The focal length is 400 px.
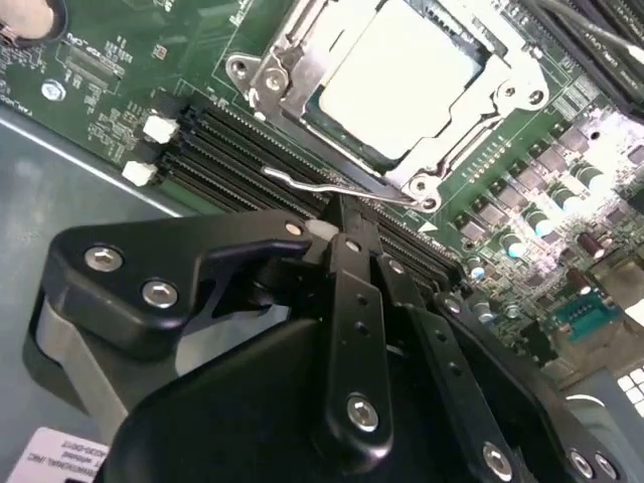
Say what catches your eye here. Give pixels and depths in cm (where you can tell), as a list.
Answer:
- cpu [397,75]: 13.7 cm
- thin wire socket lever [332,187]
- metal socket bracket [273,70]: 13.8 cm

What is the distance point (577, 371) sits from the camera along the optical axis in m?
0.200

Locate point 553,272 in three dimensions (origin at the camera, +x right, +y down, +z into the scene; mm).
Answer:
(117, 17, 198)

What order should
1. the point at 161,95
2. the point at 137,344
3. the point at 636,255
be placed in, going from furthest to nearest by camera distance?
the point at 636,255, the point at 161,95, the point at 137,344

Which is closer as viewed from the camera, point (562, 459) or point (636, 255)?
point (562, 459)

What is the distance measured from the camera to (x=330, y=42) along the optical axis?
132mm

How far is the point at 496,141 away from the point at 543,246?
63mm

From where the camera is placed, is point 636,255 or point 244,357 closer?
point 244,357

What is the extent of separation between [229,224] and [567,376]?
195 millimetres

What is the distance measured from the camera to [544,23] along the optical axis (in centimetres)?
13.4

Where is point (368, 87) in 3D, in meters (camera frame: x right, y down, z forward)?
(0.017, -0.053, 0.139)

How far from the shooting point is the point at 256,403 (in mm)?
66

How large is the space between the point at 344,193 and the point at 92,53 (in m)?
0.105

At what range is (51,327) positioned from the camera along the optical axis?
0.072 m

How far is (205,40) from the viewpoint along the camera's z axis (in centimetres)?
13.8

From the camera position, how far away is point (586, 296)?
0.670 feet

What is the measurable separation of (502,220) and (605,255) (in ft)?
0.195

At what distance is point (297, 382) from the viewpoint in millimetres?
74
